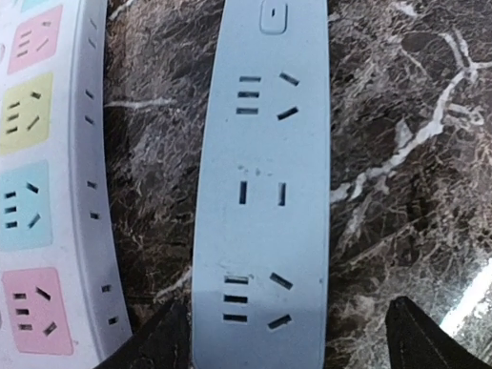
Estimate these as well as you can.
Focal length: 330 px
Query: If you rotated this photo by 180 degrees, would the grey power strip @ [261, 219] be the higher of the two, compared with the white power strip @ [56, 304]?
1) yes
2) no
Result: 2
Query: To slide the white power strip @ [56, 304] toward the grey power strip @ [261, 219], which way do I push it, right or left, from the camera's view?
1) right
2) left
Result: 1
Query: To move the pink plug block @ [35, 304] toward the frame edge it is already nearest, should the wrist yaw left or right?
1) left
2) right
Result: 2
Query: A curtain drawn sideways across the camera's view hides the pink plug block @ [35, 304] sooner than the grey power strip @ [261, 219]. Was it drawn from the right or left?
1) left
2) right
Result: 1
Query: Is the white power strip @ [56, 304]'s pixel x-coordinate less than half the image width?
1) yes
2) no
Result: 1
